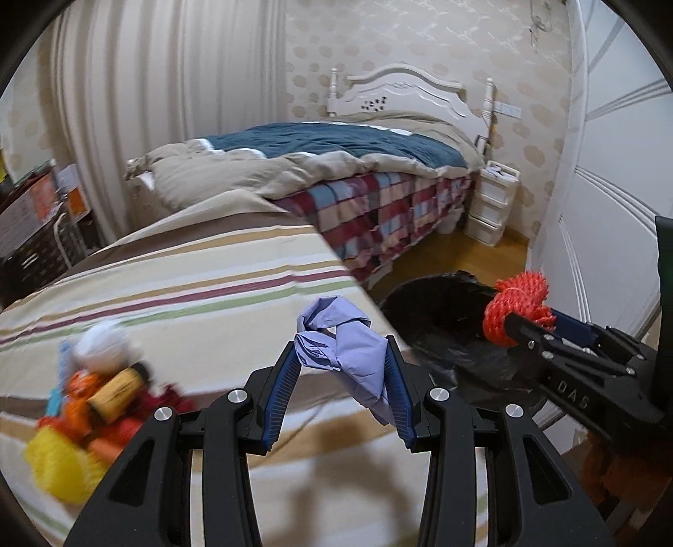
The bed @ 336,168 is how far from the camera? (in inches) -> 22.9 inches
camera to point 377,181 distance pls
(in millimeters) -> 732 millimeters
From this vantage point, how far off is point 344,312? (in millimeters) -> 124 millimeters
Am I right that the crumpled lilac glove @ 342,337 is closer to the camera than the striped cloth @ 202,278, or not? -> yep
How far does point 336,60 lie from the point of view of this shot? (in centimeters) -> 190.7 centimeters
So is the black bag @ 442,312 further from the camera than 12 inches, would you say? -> yep
